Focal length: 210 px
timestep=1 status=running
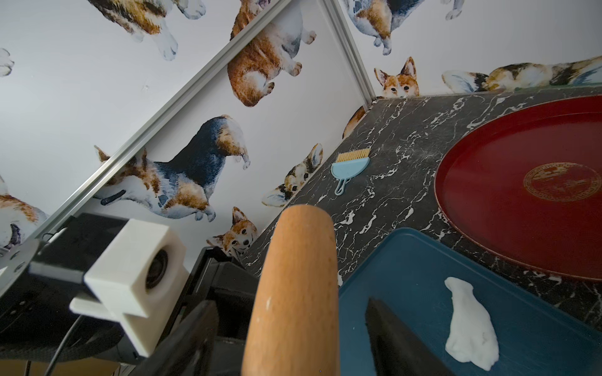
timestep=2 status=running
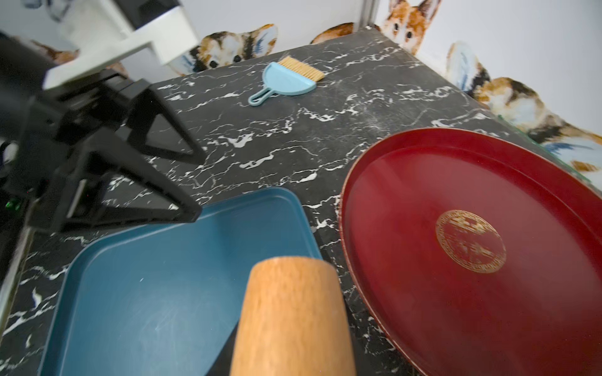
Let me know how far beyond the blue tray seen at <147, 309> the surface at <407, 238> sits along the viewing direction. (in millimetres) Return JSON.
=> {"result_mm": 33}
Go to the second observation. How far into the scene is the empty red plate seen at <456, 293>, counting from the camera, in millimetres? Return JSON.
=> {"result_mm": 215}
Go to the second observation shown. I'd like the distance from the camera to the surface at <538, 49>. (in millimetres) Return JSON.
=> {"result_mm": 312}
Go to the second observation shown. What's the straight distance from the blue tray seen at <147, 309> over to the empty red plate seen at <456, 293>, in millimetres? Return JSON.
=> {"result_mm": 317}
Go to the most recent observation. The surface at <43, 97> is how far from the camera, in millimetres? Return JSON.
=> {"result_mm": 115}
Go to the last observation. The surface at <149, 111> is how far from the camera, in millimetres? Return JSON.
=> {"result_mm": 203}
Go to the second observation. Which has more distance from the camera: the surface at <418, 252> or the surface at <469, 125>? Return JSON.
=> {"result": "surface at <469, 125>"}
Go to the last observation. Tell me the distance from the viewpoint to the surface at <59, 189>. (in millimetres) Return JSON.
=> {"result_mm": 115}
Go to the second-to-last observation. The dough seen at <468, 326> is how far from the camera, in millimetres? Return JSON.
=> {"result_mm": 263}
